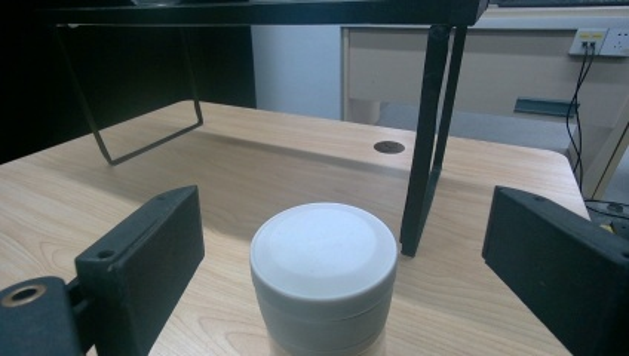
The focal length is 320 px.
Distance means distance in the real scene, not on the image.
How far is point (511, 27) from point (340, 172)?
1.345 m

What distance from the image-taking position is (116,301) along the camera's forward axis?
0.060 meters

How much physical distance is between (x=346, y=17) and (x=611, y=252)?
274 mm

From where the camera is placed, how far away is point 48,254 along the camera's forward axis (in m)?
0.399

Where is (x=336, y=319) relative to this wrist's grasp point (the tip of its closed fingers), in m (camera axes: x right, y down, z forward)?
(-0.001, 0.046, 0.007)

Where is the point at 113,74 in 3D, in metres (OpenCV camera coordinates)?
(-0.605, -0.311, 0.966)

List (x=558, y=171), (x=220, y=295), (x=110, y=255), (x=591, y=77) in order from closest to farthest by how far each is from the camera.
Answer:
(x=110, y=255), (x=220, y=295), (x=558, y=171), (x=591, y=77)

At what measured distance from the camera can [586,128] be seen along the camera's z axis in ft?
5.102

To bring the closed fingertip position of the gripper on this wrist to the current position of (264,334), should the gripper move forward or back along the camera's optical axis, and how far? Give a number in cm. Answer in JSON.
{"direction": "forward", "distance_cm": 18.0}

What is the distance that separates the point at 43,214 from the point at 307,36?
1.666 meters

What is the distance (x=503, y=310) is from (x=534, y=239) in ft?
0.907

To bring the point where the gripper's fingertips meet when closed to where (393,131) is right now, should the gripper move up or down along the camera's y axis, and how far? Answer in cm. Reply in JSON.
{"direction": "up", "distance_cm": 11.3}

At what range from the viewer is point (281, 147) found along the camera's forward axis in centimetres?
67.5

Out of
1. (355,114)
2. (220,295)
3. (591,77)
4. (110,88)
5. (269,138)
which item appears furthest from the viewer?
(355,114)

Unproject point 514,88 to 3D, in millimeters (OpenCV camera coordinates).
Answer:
(967, -434, 1550)

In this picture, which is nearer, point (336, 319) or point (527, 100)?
point (336, 319)

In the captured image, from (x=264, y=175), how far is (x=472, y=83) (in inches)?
57.50

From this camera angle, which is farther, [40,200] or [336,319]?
[40,200]

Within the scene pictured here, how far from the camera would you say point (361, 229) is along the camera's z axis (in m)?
0.145

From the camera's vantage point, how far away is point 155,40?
105.2cm

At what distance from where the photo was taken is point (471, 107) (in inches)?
66.18

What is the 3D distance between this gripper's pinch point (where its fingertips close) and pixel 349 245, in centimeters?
3.3

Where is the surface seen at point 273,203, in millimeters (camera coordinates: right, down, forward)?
(-61, 39, 485)

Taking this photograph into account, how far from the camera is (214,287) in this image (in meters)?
0.345

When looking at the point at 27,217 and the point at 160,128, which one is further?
the point at 160,128

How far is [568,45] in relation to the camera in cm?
137.8

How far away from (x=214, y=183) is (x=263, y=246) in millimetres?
435
